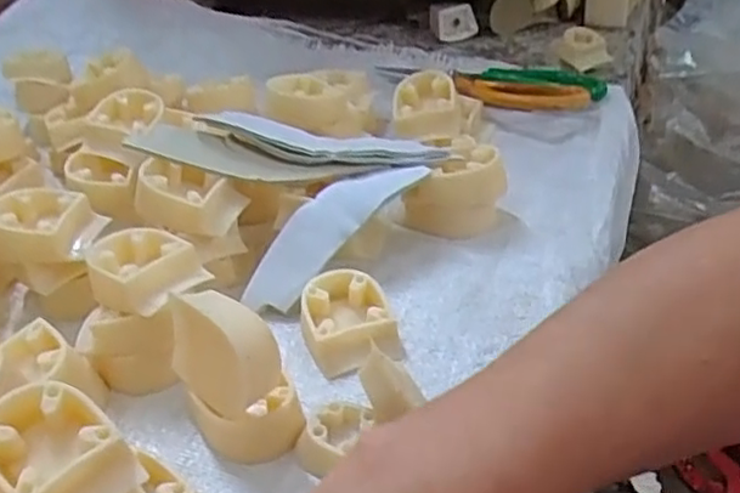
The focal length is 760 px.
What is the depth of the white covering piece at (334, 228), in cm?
44.9
